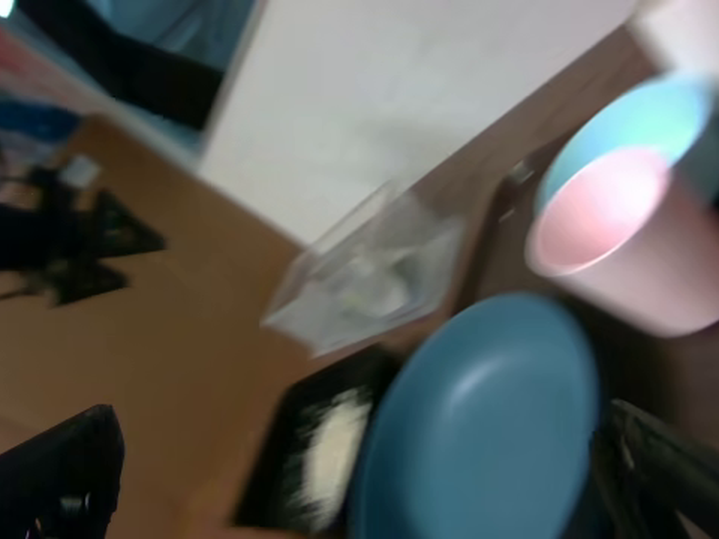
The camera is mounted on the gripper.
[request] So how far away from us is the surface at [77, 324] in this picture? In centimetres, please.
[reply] Looks like 91.7 centimeters.
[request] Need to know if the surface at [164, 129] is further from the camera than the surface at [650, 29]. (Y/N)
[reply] Y
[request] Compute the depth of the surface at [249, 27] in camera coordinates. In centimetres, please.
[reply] Its depth is about 72.7 centimeters.
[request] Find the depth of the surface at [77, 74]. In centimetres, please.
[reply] It's roughly 104.2 centimeters from the lens.
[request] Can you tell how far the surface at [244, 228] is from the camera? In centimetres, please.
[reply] The depth is 113.1 centimeters.
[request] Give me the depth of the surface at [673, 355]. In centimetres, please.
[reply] 25.9 centimeters or so.
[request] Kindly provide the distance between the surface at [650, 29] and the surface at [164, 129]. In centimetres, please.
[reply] Just about 101.7 centimeters.
